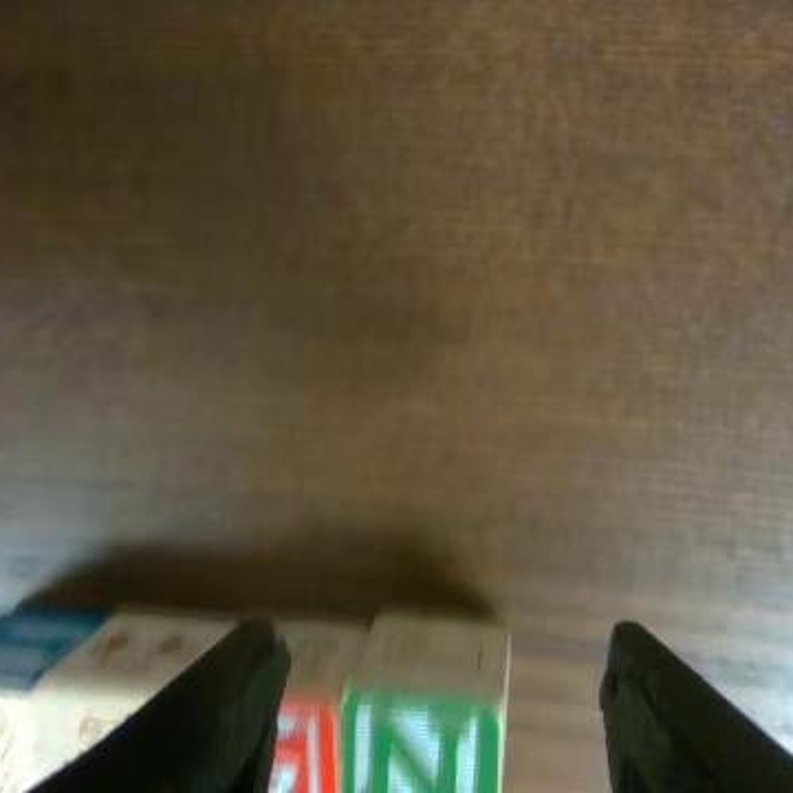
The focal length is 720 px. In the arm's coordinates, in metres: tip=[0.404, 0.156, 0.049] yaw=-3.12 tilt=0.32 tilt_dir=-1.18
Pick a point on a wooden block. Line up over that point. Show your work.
Wooden block: at (428, 686)
Where the gripper would land: (473, 521)
Error right in the picture ~ -0.007 m
Error up in the picture ~ -0.025 m
Picture right, in the arm's axes = (cos(yaw), sin(yaw)) = (cos(-3.12), sin(-3.12)) = (-1.000, -0.022)
Picture up, in the arm's axes = (-sin(yaw), cos(yaw)) = (0.022, -1.000)
Move = error right * picture right + error up * picture up = -0.007 * (-1.000, -0.022) + (-0.025) * (0.022, -1.000) = (0.006, 0.025) m
Goal = tip + move = (0.404, 0.156) + (0.006, 0.025) = (0.410, 0.181) m
Length of the move = sqrt(0.006**2 + 0.025**2) = 0.026 m
Lined up before the move (within 0.02 m)? 0.026 >= 0.02, so no
